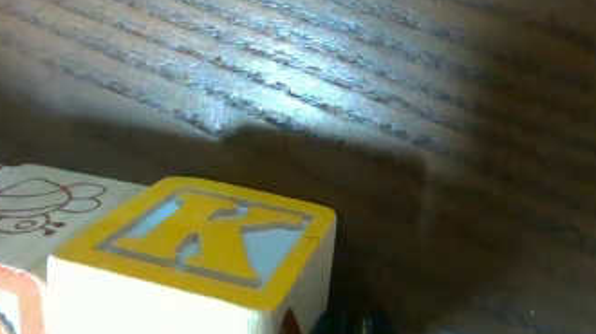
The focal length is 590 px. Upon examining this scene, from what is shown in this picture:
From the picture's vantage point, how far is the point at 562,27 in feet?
0.244

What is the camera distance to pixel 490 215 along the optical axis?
0.281 ft

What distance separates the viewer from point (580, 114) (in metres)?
0.077

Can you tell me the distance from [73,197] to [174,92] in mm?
24

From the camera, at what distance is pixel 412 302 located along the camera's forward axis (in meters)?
0.094

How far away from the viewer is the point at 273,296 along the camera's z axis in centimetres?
7.2

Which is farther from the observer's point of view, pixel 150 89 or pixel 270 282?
pixel 150 89

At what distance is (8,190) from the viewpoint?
101mm

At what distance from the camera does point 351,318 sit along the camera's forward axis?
0.091 meters

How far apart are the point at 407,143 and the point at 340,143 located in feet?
0.034

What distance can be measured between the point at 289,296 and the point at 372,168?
25 millimetres

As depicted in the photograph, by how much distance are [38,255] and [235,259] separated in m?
0.027

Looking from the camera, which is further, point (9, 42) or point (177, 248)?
point (9, 42)

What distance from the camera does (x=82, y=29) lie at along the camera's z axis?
99 millimetres

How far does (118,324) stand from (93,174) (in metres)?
0.040

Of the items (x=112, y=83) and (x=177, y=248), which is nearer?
(x=177, y=248)

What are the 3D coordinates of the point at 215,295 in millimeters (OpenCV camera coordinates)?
(-10, 15, 71)

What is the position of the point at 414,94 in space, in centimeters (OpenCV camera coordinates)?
(1.7, -1.0, 8.4)

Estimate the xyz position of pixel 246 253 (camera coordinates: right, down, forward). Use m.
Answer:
(-0.007, 0.011, 0.080)

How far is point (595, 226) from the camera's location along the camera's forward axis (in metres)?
0.081

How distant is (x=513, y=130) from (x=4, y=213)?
0.077 metres
